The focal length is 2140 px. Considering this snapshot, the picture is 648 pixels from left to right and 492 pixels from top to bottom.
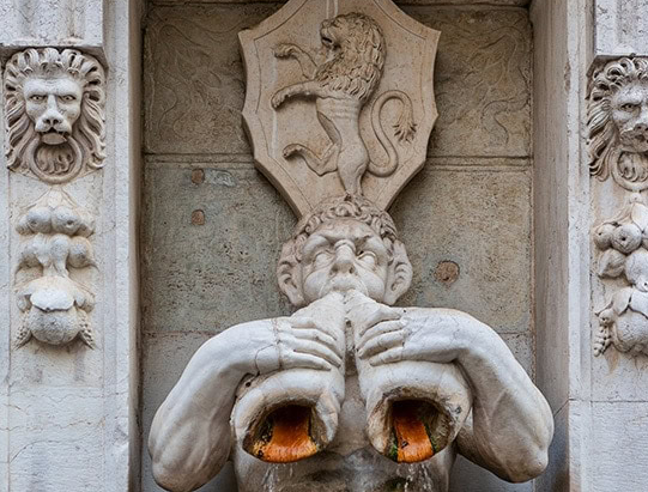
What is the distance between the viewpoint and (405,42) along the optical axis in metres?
7.09

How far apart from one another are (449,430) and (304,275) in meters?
0.87

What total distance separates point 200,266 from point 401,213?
691 mm

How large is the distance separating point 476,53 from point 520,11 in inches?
8.3

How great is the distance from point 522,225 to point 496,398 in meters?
1.13

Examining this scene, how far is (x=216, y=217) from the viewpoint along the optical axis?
279 inches

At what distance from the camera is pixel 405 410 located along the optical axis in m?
6.02

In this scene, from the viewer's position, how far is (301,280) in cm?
665

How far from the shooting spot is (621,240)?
20.9 ft

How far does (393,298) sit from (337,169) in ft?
1.74

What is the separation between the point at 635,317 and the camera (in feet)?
20.7

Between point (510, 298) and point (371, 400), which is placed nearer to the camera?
point (371, 400)

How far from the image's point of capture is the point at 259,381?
5.98 meters

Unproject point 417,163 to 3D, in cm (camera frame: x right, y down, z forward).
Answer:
(31, -27, 702)

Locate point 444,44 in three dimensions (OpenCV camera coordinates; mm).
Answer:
(410, -681, 7244)

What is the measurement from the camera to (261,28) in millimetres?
7082

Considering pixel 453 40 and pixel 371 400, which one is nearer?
pixel 371 400

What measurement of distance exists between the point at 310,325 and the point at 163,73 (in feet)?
4.95

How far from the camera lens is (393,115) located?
7.06 meters

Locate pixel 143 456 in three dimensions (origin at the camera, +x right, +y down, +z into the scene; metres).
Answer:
(-0.57, 0.66, 6.74)
